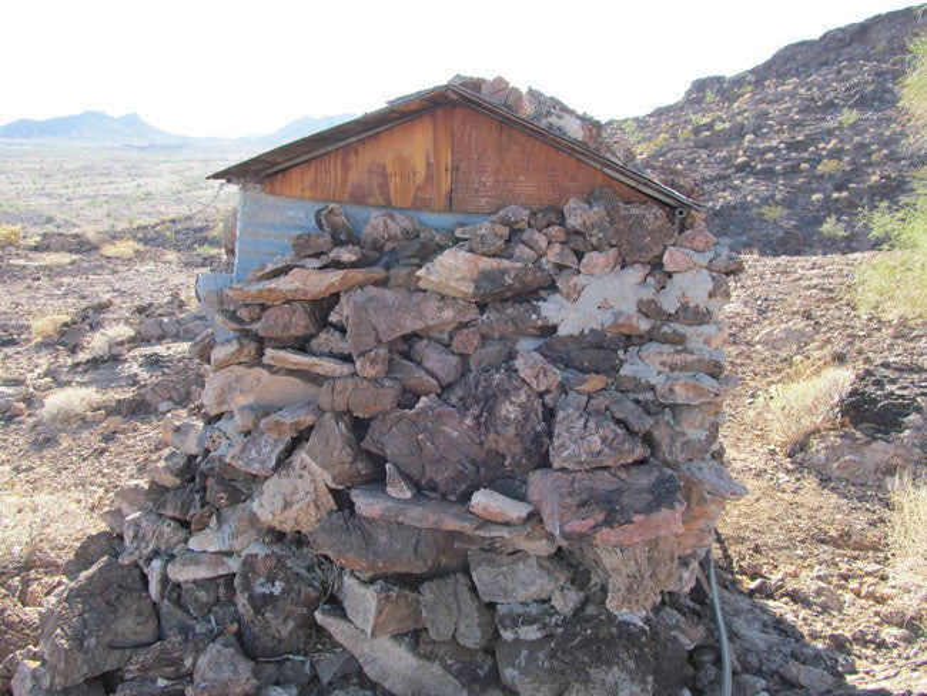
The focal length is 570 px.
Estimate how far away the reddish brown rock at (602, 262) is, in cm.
363.3
